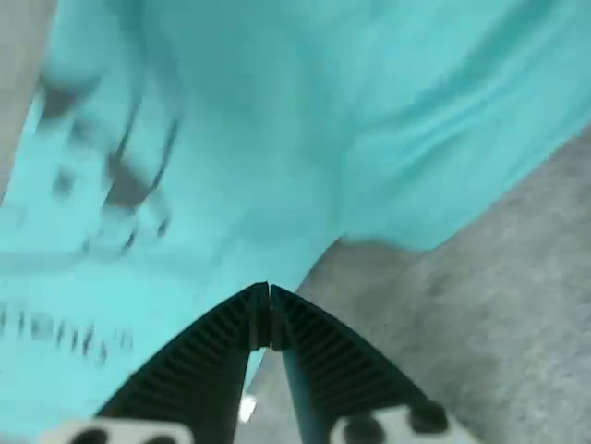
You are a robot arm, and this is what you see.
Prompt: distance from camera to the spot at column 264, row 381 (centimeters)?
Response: 23.2 centimeters.

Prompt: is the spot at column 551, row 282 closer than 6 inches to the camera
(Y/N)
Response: N.

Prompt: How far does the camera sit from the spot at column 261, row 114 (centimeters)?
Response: 18.7 centimeters.

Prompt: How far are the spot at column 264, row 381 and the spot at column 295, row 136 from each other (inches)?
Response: 5.3 inches.

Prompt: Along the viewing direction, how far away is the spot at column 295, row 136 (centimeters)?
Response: 19.0 centimeters.

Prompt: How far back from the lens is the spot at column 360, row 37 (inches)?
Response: 6.9 inches.

